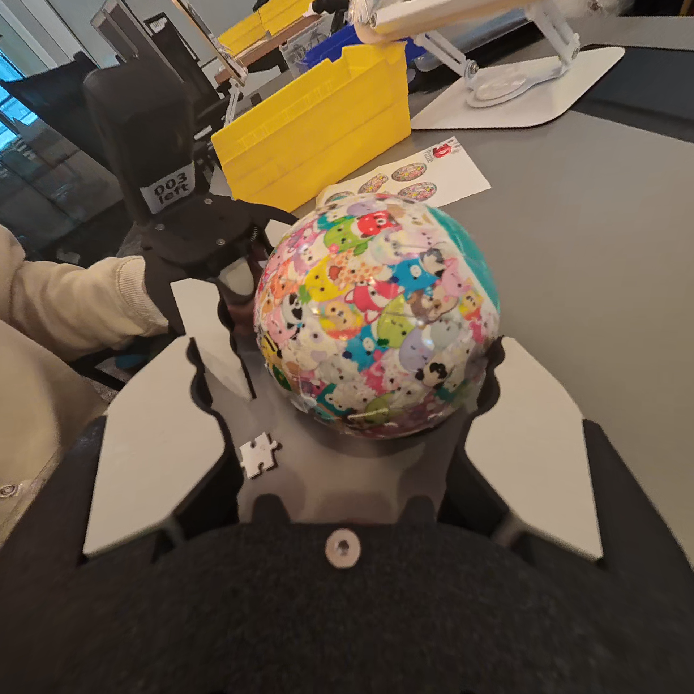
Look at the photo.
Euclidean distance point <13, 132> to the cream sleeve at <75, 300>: 501.1 centimeters
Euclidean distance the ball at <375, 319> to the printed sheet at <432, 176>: 33.8 centimeters
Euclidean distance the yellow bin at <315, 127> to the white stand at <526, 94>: 27.6 centimeters
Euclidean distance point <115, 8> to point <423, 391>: 198.5 centimeters
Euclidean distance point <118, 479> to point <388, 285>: 9.2 centimeters
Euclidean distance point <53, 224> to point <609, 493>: 470.6 centimeters
